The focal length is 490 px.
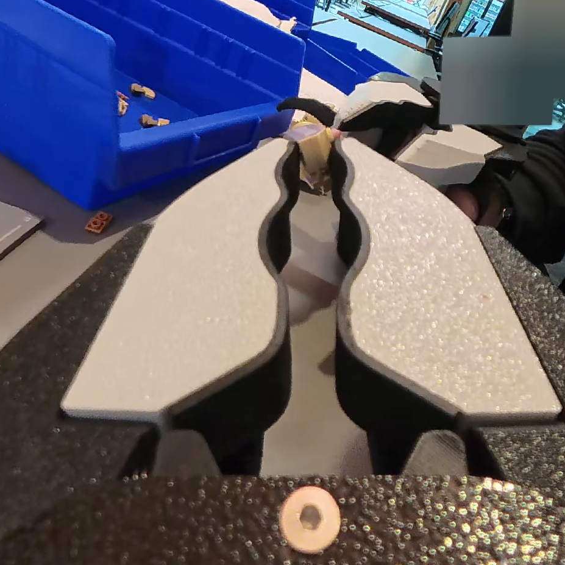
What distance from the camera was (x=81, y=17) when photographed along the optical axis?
0.450m

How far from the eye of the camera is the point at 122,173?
0.833 feet

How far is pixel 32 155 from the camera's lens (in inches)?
10.86

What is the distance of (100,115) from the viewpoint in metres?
0.234

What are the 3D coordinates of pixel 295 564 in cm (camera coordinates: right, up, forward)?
(0.2, -2.6, 5.2)

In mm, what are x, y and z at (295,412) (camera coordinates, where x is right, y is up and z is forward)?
(6, -53, 225)

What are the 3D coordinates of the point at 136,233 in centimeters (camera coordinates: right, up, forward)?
(-2.7, 1.0, 9.5)

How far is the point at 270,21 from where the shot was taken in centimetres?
49.0

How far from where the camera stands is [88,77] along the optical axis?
0.740 feet

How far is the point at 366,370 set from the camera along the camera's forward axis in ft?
0.234

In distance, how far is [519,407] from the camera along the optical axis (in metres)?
0.066

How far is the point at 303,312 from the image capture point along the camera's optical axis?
0.910 feet
